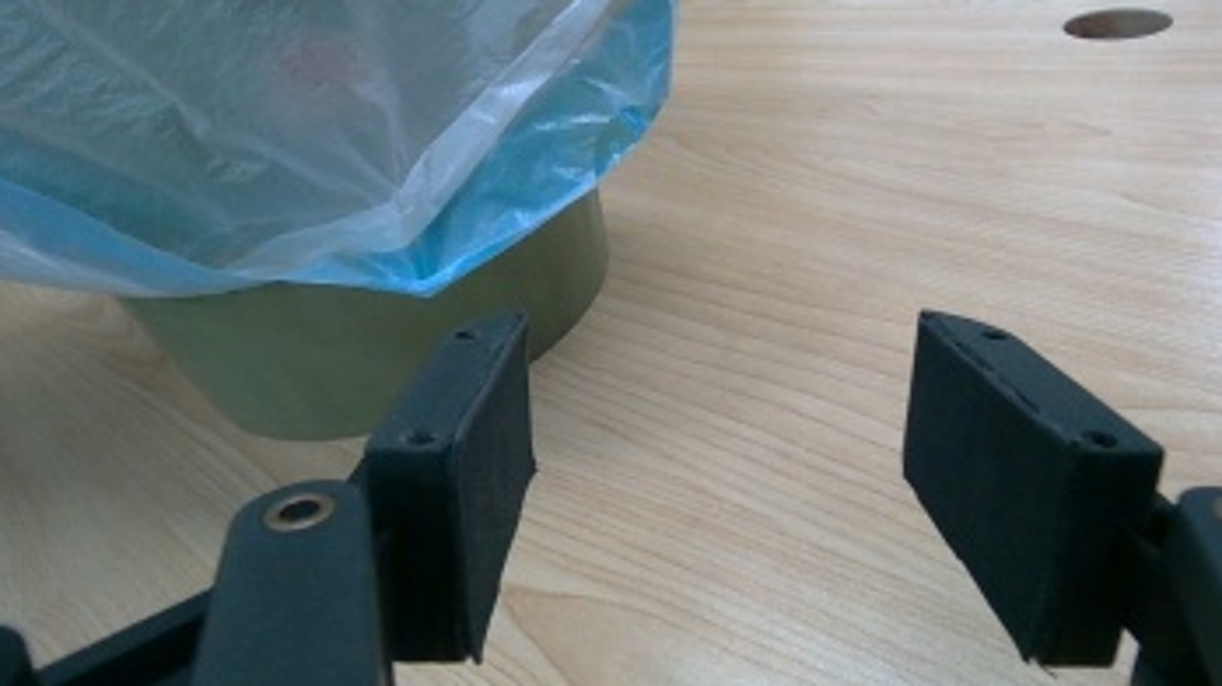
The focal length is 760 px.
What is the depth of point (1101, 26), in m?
0.400
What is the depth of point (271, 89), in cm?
17.4
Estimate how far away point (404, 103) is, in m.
0.182
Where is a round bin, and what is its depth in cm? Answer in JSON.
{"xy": [369, 355], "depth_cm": 22.9}
